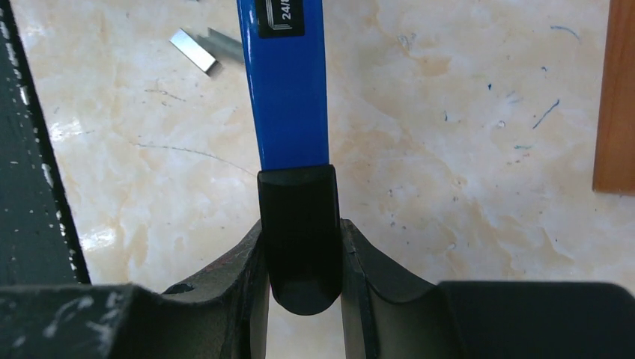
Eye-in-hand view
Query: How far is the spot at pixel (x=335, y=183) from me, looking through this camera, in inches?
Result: 4.5 inches.
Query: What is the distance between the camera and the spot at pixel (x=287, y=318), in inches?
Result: 8.5 inches.
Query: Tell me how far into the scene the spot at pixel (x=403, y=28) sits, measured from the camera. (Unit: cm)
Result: 21.5 centimeters.
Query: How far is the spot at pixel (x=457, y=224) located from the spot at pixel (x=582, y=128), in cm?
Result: 9.9 centimeters.
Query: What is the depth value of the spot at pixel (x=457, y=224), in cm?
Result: 20.6 centimeters.
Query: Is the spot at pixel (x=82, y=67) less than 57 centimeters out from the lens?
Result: Yes.
